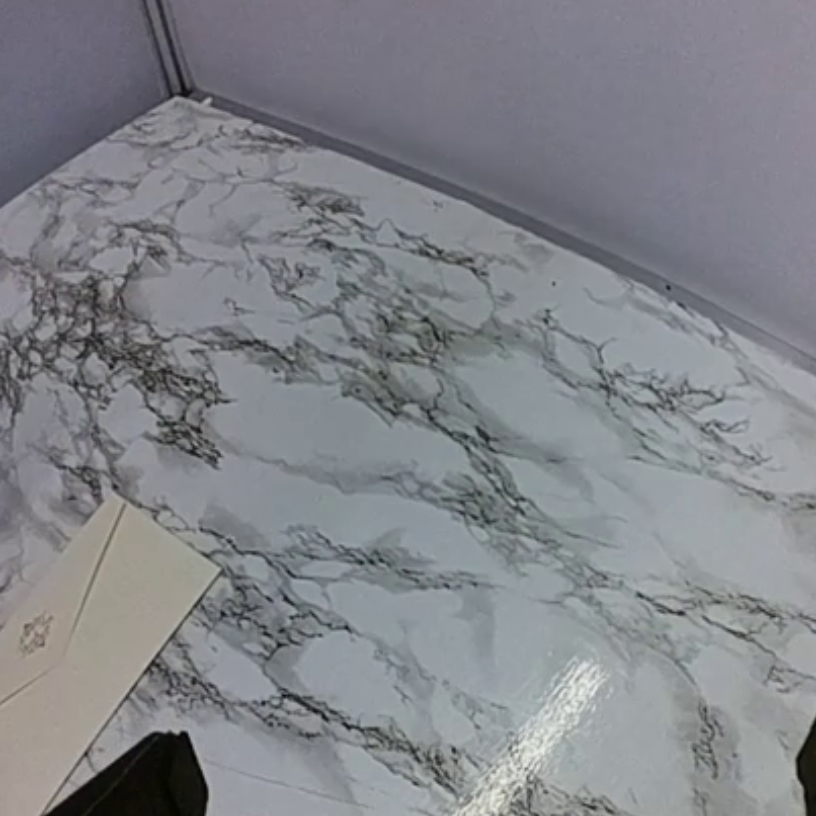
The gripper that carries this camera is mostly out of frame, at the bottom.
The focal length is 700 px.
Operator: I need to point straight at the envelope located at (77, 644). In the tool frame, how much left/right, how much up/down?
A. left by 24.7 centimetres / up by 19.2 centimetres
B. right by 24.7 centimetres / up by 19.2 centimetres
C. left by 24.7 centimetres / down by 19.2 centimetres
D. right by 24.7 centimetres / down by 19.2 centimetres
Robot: C
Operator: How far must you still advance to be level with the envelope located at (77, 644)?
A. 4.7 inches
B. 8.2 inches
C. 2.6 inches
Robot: B
